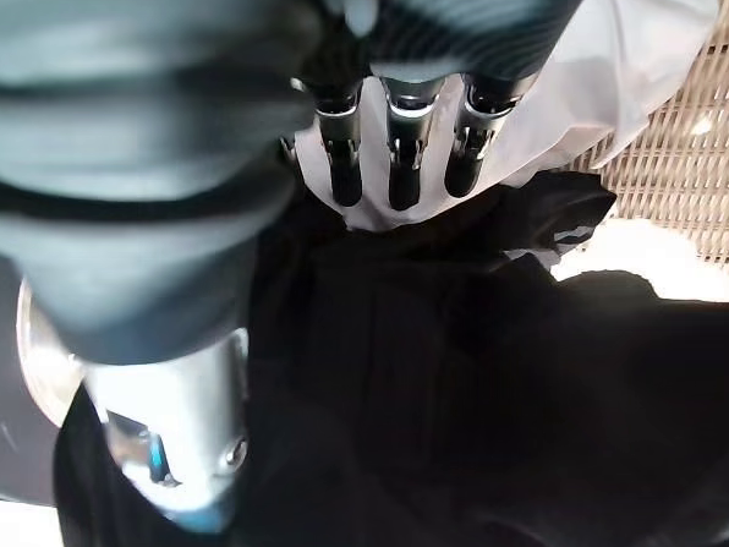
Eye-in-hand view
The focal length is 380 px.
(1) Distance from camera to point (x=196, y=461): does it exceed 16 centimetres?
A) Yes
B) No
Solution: B
